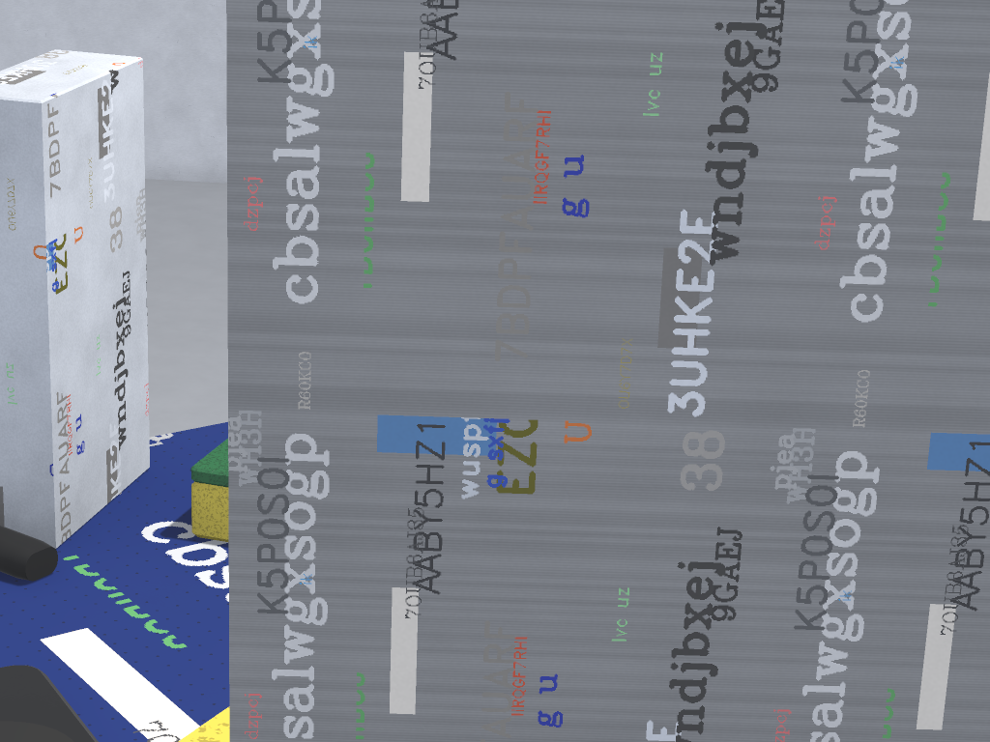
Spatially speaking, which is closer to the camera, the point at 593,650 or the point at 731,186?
the point at 731,186

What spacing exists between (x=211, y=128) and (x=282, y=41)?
3.830 meters

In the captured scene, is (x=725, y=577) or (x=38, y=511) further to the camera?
(x=38, y=511)

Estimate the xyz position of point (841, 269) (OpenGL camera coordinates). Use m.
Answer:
(0.066, 0.019, -0.414)

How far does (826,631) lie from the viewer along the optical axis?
1.441 ft

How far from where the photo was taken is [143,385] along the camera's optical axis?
0.890 m

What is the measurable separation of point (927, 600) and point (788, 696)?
0.034 metres

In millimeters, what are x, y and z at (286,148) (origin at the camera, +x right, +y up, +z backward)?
(-39, 42, -406)

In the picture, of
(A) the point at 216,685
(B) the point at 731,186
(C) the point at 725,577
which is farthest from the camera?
(A) the point at 216,685

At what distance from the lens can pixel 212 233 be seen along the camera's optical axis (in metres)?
3.868

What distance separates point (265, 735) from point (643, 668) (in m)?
0.079

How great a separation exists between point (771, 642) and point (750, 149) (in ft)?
0.336

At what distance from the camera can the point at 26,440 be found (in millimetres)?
814

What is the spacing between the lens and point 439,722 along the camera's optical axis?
0.445 m

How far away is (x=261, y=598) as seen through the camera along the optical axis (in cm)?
43.6

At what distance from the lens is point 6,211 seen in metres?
0.786

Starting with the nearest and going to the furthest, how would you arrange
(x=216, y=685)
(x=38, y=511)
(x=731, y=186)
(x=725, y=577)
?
1. (x=731, y=186)
2. (x=725, y=577)
3. (x=216, y=685)
4. (x=38, y=511)

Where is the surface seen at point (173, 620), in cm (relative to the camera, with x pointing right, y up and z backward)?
(-11.4, -8.9, -77.3)

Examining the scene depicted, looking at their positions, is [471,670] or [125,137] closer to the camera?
[471,670]

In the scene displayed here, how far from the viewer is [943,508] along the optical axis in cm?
43.0

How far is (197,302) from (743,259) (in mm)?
3112

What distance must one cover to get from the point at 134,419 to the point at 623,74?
0.518m

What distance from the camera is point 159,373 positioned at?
3.155 metres
